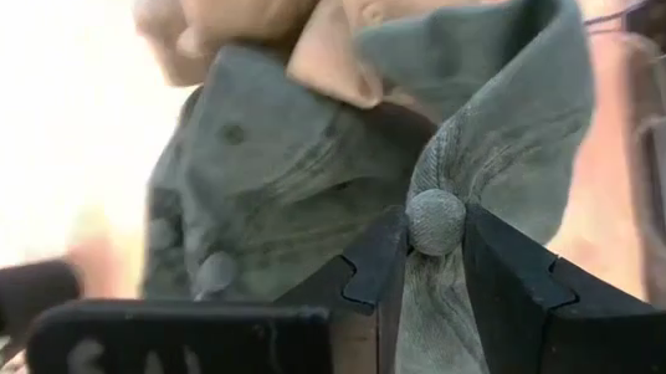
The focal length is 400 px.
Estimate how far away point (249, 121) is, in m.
0.159
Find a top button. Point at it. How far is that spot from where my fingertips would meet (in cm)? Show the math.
Where the fingertips would meet: at (423, 224), depth ≈ 11.0 cm
Top button: at (435, 223), depth ≈ 9.5 cm
Ahead = object depth - fingertip depth = 9.5 - 11.0 = -1.5 cm
Right of the fingertips ≈ 0.2 cm
Down from the fingertips ≈ -0.3 cm
Total distance = √(ahead² + right² + down²) = √((-1.5)² + 0.2² + (-0.3)²) = 1.5 cm
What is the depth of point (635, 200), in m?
0.300
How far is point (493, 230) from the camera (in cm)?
8.7
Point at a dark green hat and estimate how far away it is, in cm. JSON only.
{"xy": [507, 113], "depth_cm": 10.8}
